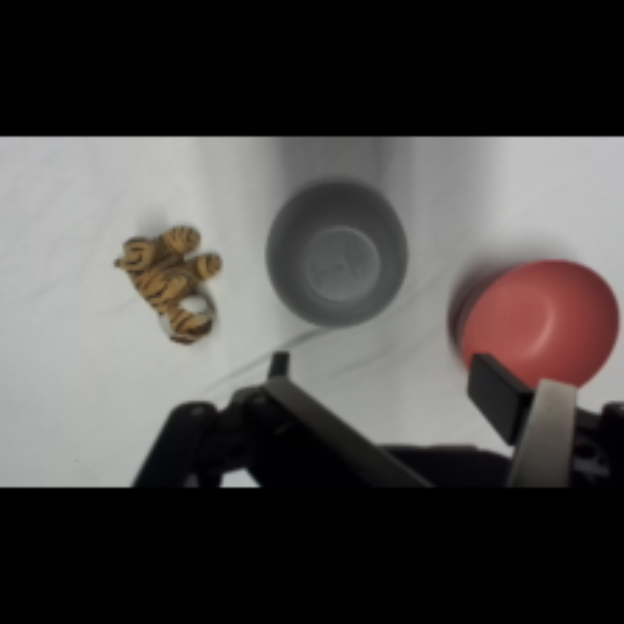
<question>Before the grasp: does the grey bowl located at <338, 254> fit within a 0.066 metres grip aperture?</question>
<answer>no</answer>
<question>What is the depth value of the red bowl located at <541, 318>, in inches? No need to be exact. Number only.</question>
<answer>17</answer>
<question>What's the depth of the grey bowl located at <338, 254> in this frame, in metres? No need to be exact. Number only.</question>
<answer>0.36</answer>
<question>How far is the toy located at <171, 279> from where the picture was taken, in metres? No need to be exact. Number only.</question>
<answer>0.37</answer>
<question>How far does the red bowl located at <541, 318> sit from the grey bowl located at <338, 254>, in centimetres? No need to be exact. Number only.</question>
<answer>29</answer>
